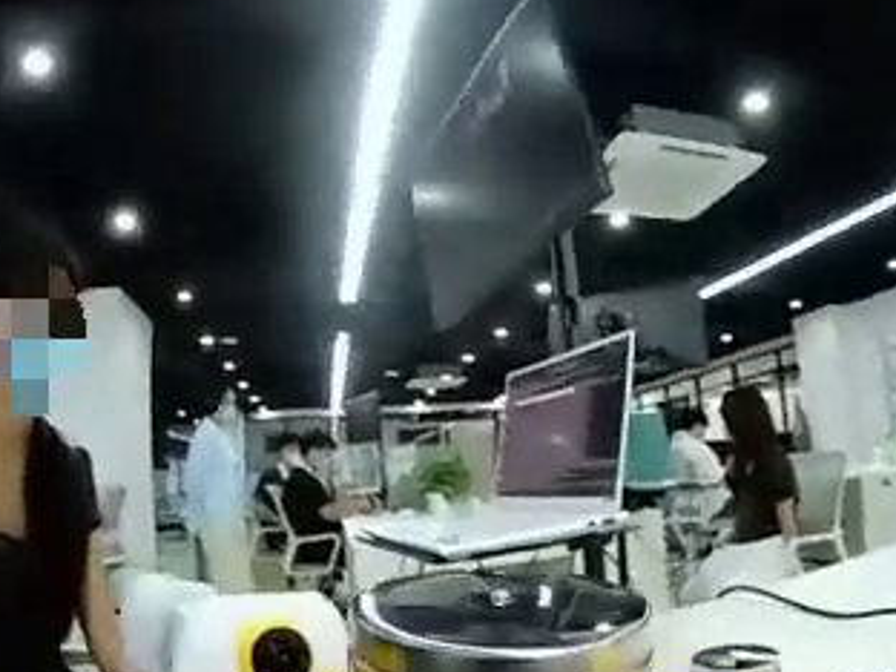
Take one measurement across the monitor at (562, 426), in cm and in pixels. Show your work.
Physical size ≈ 21.4 cm
Endpoints: (559, 495), (567, 355)
Size in pixels = √((567 - 559)² + (495 - 355)²) = 140 px
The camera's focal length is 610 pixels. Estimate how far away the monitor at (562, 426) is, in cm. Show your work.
Depth = focal length · physical size / size in pixels = 610 · 21.4 / 140 = 93.2 cm
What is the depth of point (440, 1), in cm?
220.8
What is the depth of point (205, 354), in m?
6.078
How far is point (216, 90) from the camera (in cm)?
255.0
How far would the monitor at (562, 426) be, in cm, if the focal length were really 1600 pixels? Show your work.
Depth = focal length · physical size / size in pixels = 1600 · 21.4 / 140 = 244.6 cm
